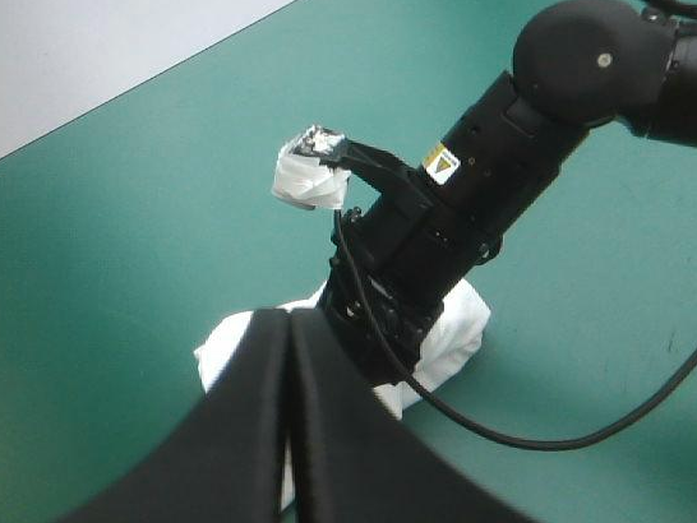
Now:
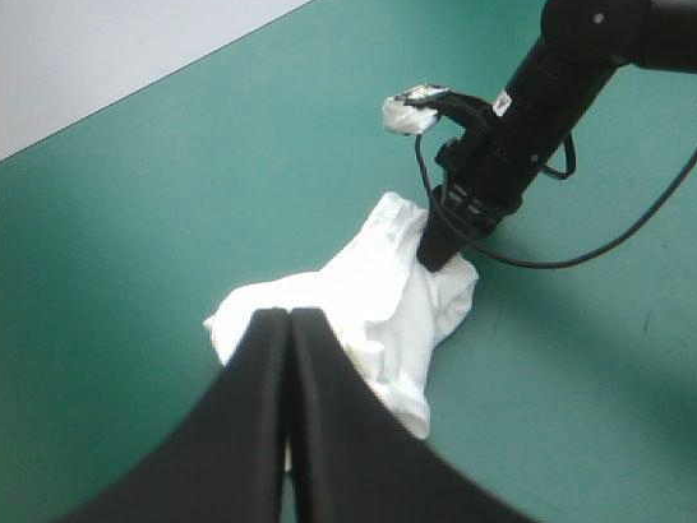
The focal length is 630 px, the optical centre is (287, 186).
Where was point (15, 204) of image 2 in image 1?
[4, 213]
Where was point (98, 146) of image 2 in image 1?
[90, 150]
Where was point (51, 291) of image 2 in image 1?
[43, 307]
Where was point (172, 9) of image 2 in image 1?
out of view
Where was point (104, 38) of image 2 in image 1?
[96, 21]
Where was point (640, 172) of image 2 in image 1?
[661, 179]
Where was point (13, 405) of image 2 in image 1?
[5, 430]
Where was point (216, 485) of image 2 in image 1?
on the gripper
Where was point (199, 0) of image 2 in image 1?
out of view
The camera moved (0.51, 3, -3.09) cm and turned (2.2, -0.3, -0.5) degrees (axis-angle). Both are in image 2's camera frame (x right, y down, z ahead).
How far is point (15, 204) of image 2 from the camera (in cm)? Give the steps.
Same point in image 1: (4, 213)
Lens distortion: small
Without the rotation = (4, 213) rotated by (-2.2, 0.3, 0.5) degrees = (7, 235)
Disparity in y = 235 − 204 = 31 px
Pixels from centre = 235 − 186 = 49 px
Depth = (focal length × move down − pixels from centre × move ahead) / disparity = (630 × 3 − 49 × (-3.09)) / 31 = (1890 − (-151.41)) / 31 = 2041.41 / 31 = 65.9 cm
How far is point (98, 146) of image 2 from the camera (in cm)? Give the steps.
Same point in image 1: (90, 150)
Lens distortion: small
Without the rotation = (90, 150) rotated by (-2.2, 0.3, 0.5) degrees = (94, 173)
Disparity in y = 173 − 146 = 27 px
Pixels from centre = 173 − 186 = -13 px
Depth = (focal length × move down − pixels from centre × move ahead) / disparity = (630 × 3 − (-13) × (-3.09)) / 27 = (1890 − 40.17) / 27 = 1849.83 / 27 = 68.5 cm
